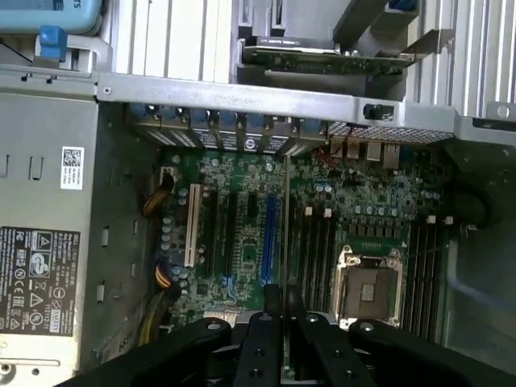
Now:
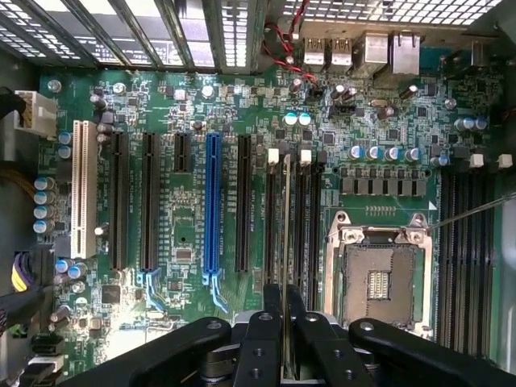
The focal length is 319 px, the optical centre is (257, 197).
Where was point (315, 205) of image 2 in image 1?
[331, 240]
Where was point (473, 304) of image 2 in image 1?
[426, 307]
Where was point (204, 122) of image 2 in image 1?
[265, 186]
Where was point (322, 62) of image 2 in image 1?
[340, 155]
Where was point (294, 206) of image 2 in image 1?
[318, 241]
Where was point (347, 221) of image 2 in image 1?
[350, 251]
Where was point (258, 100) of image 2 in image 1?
[299, 173]
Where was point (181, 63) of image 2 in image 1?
[255, 151]
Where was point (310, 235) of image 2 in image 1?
[327, 259]
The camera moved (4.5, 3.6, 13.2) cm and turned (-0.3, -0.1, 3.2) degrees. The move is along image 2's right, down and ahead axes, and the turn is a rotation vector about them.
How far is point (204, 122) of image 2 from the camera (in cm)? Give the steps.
In image 1: (265, 186)
Lens distortion: small
With the camera's turn undone = (265, 186) rotated by (0.3, 0.1, -3.2) degrees = (265, 184)
Shift in y = 184 - 122 = 62 px
Pixels from centre = 184 - 197 = -13 px
Depth = (focal length * move down - pixels from centre * move ahead) / shift = (319 * 3.6 - (-13) * 13.2) / 62 = (1148.4 - (-171.6)) / 62 = 1320 / 62 = 21.3 cm
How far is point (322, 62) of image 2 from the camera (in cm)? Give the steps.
In image 1: (340, 155)
Lens distortion: small
With the camera's turn undone = (340, 155) rotated by (0.3, 0.1, -3.2) degrees = (338, 149)
Shift in y = 149 - 62 = 87 px
Pixels from centre = 149 - 197 = -48 px
Depth = (focal length * move down - pixels from centre * move ahead) / shift = (319 * 3.6 - (-48) * 13.2) / 87 = (1148.4 - (-633.6)) / 87 = 1782 / 87 = 20.5 cm
